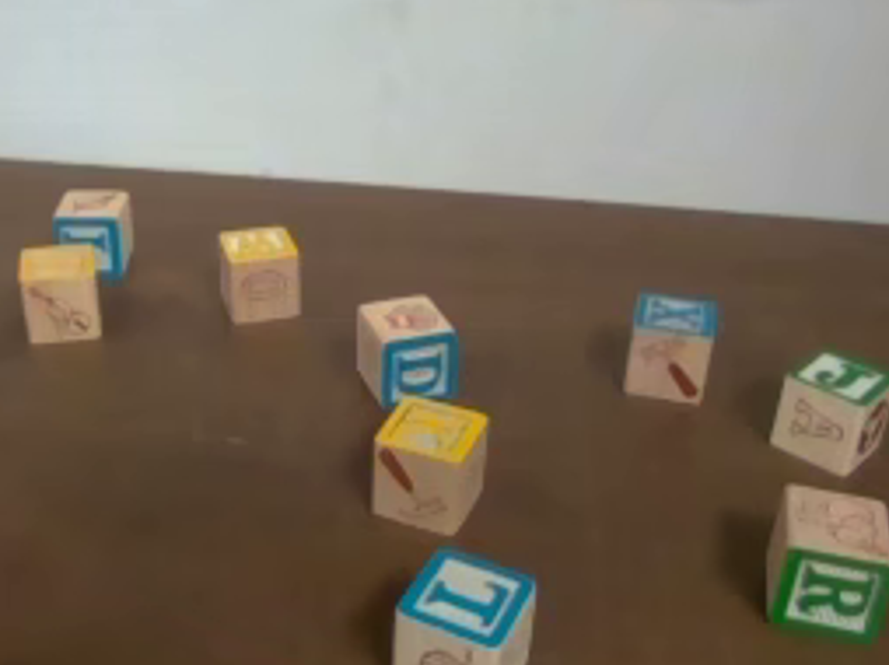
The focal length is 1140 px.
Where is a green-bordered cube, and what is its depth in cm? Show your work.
Location: (831, 558)
Edges: (820, 630), (845, 496)
Span in pixels = sqrt((845 - 820)**2 + (630 - 496)**2) = 136 px
True span ~ 4.2 cm
Depth = focal length * true span / span in pixels = 1140 * 4.2 / 136 = 35.2 cm
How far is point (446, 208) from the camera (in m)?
0.609
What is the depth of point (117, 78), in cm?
62.8
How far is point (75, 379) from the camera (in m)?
0.457
